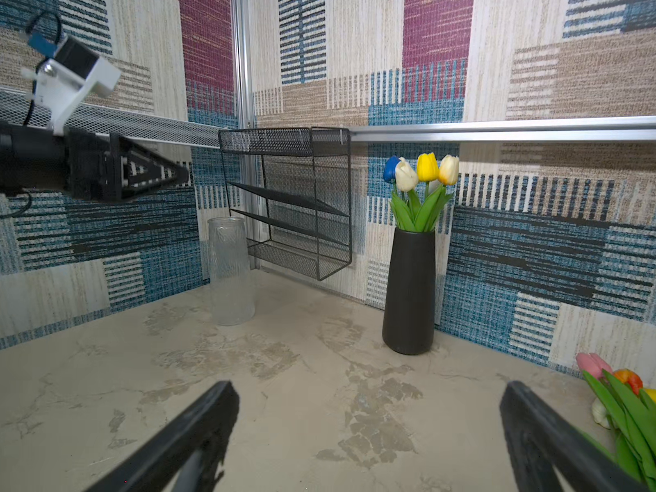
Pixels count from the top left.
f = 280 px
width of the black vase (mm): 85
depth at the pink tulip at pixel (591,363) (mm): 400
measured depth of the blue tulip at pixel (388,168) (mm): 456
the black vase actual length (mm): 208
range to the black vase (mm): 494
